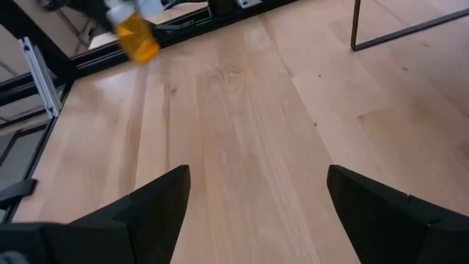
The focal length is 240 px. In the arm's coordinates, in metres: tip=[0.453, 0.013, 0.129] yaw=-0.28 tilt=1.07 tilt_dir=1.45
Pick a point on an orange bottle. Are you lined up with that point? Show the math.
Orange bottle: pixel (137, 37)
Where the gripper would land, going straight down: (290, 247)
Gap right in the image ≈ -0.153 m
Gap up in the image ≈ 0.239 m
Image right, in the arm's axes = (cos(yaw), sin(yaw)) = (cos(-0.28), sin(-0.28)) = (0.961, -0.276)
Image up, in the arm's axes = (-sin(yaw), cos(yaw)) = (0.276, 0.961)
Move = gap right · image right + gap up · image up = -0.153 · (0.961, -0.276) + 0.239 · (0.276, 0.961) = (-0.081, 0.272) m
New position = tip + move = (0.453, 0.013) + (-0.081, 0.272) = (0.372, 0.285) m
Length of the move = √((-0.081)² + 0.272²) = 0.284 m
Lined up (within 0.02 m)? 0.284 ≥ 0.02, so no
